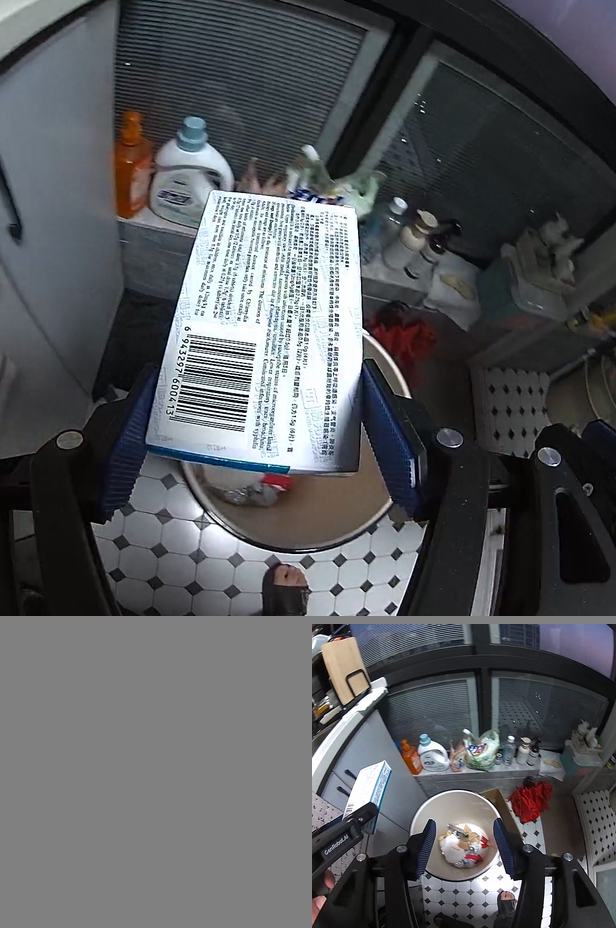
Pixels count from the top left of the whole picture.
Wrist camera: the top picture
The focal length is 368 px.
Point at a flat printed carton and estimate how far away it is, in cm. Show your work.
Position in the image: (275, 323)
Edges: (172, 321), (362, 347)
Size in pixels = sqrt((362 - 172)^2 + (347 - 321)^2) = 192 px
Real size ≈ 6.3 cm
Depth = focal length * real size / size in pixels = 368 * 6.3 / 192 = 12.1 cm
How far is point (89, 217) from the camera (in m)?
0.572
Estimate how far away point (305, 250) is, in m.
0.137
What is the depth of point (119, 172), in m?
0.669
